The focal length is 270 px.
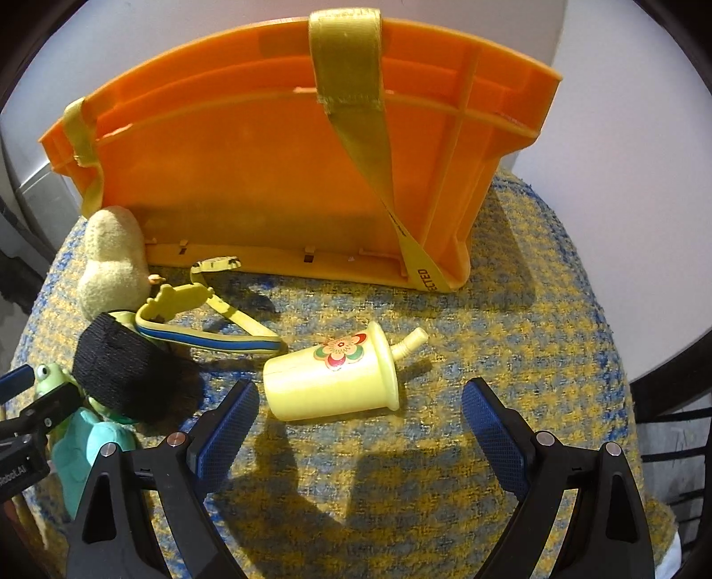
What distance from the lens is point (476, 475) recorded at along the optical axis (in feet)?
0.351

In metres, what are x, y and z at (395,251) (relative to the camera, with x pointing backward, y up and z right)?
(-0.156, 0.031, 0.018)

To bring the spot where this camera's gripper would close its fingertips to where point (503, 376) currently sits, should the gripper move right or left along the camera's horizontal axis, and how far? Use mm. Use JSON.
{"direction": "right", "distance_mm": 76}

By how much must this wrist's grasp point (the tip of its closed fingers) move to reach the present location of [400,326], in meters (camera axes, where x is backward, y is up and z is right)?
(-0.018, 0.025, 0.018)

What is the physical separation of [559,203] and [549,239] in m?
0.127

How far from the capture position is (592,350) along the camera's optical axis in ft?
0.479

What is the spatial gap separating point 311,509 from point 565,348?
17.7cm

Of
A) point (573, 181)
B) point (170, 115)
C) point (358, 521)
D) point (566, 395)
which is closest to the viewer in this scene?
point (170, 115)

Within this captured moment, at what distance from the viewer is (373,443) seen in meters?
0.112

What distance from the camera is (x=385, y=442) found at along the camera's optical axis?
0.372 ft

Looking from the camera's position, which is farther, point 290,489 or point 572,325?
point 572,325

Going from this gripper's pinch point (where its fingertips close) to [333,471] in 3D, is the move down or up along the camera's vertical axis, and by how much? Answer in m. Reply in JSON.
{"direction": "down", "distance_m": 0.037}

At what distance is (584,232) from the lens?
9.24 inches

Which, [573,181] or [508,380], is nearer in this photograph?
[508,380]

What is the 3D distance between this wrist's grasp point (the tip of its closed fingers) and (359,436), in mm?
28

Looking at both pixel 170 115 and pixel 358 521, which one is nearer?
pixel 170 115

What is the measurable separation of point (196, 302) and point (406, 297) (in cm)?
11.7

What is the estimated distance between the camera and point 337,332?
0.458 feet

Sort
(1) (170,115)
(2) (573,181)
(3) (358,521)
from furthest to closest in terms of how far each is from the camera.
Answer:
(2) (573,181)
(3) (358,521)
(1) (170,115)

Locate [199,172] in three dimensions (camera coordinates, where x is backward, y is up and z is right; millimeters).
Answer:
(-106, 66, -82)

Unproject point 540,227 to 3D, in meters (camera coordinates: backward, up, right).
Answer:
(-0.217, 0.074, 0.170)

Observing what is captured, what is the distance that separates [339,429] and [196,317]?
10.1 centimetres

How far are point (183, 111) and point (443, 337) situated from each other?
16.7cm

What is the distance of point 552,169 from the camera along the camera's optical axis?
0.850 feet

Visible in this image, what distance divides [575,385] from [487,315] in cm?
7.9

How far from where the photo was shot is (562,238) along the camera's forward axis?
0.713 ft

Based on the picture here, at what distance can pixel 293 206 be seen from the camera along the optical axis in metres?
0.129
